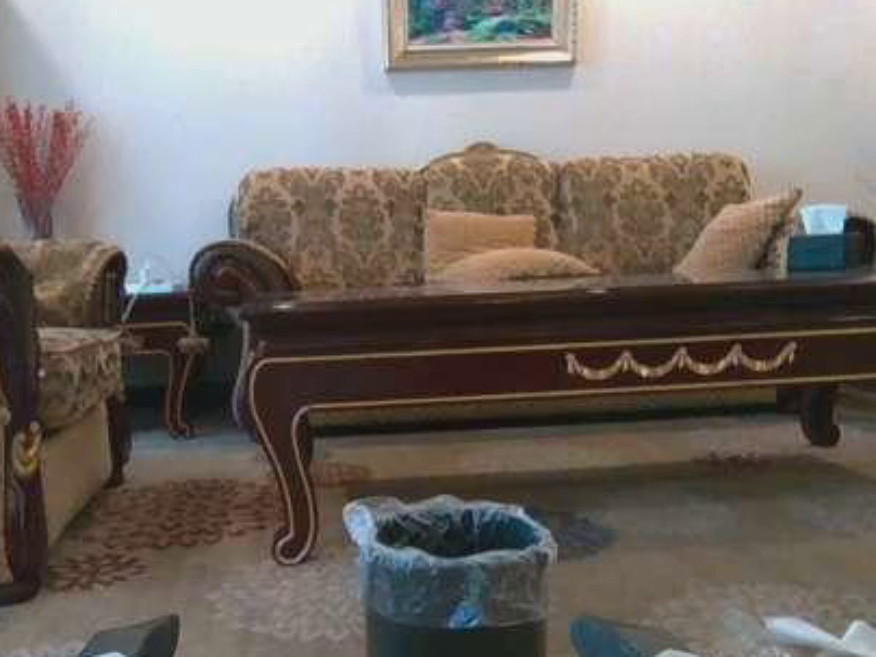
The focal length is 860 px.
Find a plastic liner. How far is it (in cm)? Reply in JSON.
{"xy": [478, 577], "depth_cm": 90.6}
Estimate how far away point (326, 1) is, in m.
3.519
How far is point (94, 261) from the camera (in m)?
2.212
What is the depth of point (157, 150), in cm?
360.0
